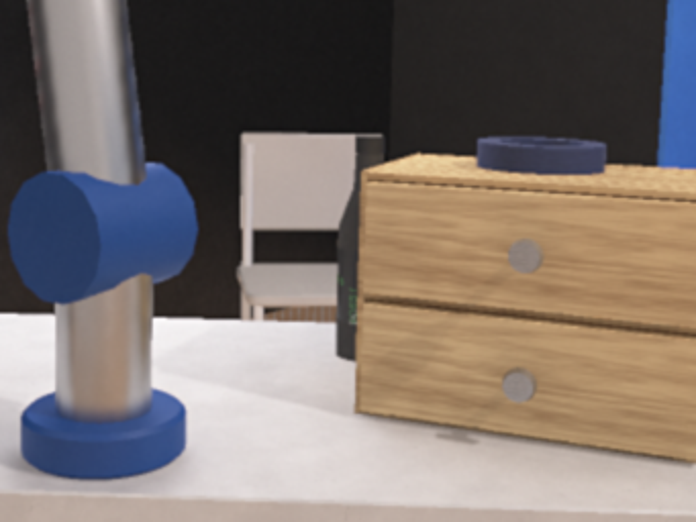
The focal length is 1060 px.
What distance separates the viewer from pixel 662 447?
855 mm

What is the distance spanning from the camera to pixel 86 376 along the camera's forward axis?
790 mm

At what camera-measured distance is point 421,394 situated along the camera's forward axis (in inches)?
35.91

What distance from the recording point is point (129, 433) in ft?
2.564

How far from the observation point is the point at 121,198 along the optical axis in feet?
2.506

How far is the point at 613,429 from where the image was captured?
86.5cm

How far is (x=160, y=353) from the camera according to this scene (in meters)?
1.108

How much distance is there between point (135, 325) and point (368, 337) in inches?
8.49

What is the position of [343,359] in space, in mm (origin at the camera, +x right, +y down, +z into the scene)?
(-5, 102, 1110)

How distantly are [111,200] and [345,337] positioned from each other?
0.407 meters

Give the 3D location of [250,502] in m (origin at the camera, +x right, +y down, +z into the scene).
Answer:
(-0.070, 0.171, 0.762)

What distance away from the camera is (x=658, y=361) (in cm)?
84.5

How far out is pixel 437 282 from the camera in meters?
0.890

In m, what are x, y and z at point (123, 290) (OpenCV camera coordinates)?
(-0.167, 0.022, 0.783)
